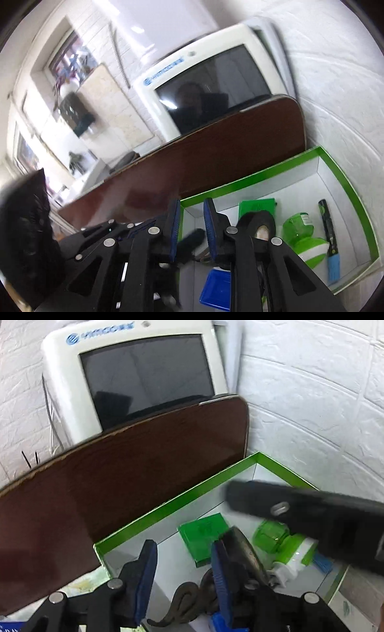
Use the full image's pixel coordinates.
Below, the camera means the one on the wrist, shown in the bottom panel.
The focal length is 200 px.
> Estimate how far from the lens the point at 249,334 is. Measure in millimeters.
213
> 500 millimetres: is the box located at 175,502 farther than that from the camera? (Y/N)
N
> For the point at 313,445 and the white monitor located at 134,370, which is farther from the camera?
point at 313,445
